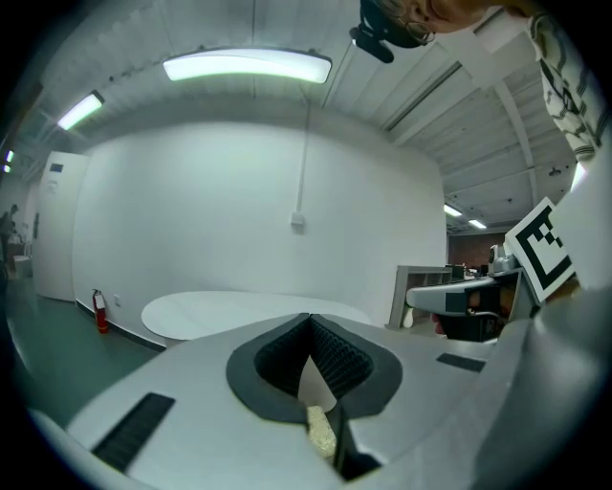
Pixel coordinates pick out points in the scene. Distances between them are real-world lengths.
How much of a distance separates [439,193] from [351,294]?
1889 mm

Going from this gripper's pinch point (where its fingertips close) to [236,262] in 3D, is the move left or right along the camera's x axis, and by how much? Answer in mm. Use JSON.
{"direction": "left", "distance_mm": 538}

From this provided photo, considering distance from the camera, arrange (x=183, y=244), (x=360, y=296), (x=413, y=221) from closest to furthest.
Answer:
(x=183, y=244) < (x=360, y=296) < (x=413, y=221)

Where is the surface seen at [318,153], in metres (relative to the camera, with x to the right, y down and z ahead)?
(0.081, -0.794, 1.153)

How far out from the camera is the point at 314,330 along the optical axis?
0.10 metres

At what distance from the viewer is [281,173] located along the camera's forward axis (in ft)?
3.51

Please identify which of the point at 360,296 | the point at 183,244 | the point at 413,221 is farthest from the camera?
the point at 413,221

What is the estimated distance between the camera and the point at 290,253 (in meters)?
1.07

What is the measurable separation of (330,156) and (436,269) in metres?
1.75

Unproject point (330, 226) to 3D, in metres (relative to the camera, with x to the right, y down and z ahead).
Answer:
(0.167, -0.136, 1.149)

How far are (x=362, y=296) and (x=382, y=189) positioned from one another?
1.04m

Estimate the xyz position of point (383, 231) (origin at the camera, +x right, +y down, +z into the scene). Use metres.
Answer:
(0.703, -0.114, 1.274)

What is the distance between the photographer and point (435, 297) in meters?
0.12

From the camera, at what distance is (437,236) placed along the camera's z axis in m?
1.49

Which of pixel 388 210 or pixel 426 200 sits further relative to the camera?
pixel 426 200

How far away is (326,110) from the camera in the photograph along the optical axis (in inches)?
47.29

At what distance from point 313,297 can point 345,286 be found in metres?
0.29

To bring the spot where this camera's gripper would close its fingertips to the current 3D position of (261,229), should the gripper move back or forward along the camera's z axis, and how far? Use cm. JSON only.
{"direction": "forward", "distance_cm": 91.3}

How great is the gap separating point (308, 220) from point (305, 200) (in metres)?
0.16

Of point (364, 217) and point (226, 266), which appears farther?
point (364, 217)

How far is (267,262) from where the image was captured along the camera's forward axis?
102.4 cm

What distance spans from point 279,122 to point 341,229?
1131mm

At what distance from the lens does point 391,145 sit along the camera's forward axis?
1378 mm

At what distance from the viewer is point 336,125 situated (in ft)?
3.98

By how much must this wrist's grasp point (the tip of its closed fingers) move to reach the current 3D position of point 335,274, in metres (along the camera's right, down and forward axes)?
(0.198, 0.200, 1.032)

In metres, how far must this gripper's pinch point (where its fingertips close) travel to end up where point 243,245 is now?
1.01

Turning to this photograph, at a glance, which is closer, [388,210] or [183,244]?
[183,244]
